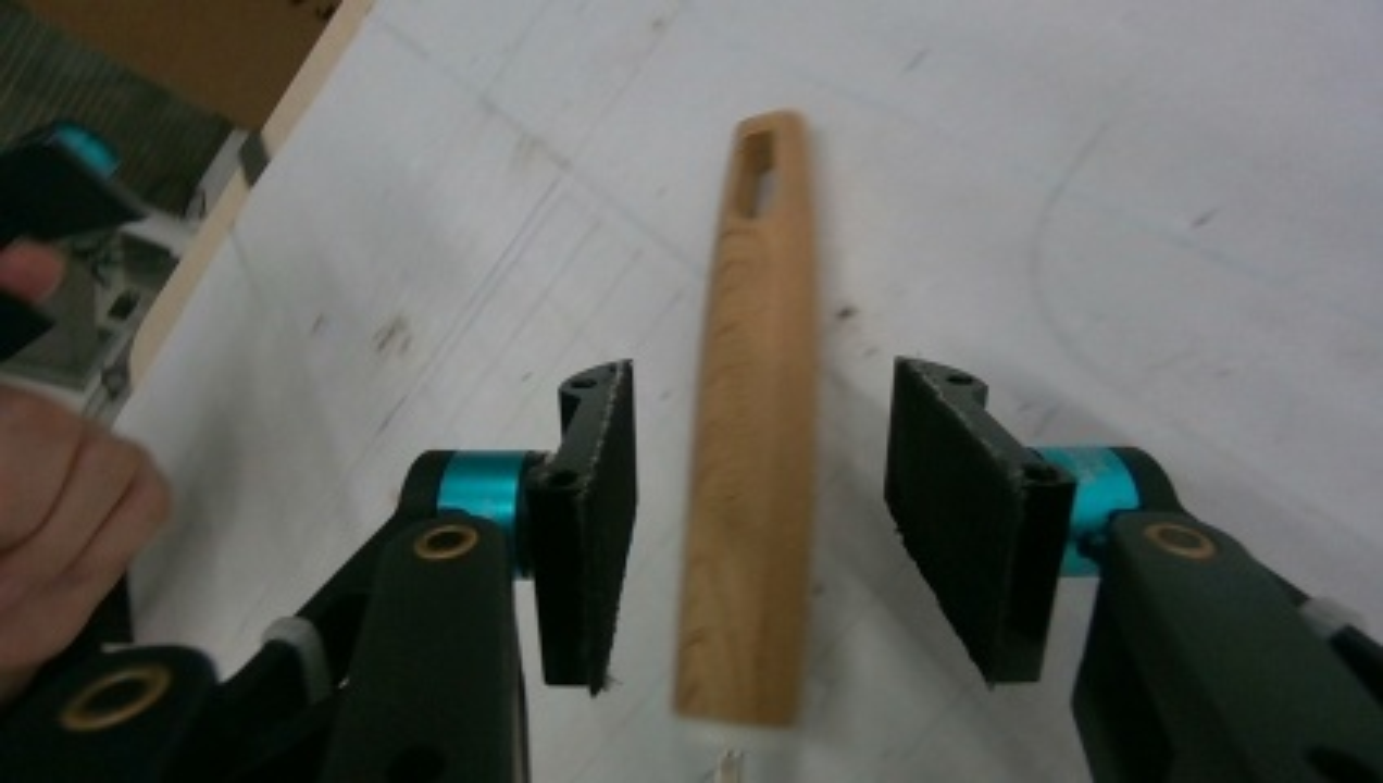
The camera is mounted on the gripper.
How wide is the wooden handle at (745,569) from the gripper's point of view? 0.022 m
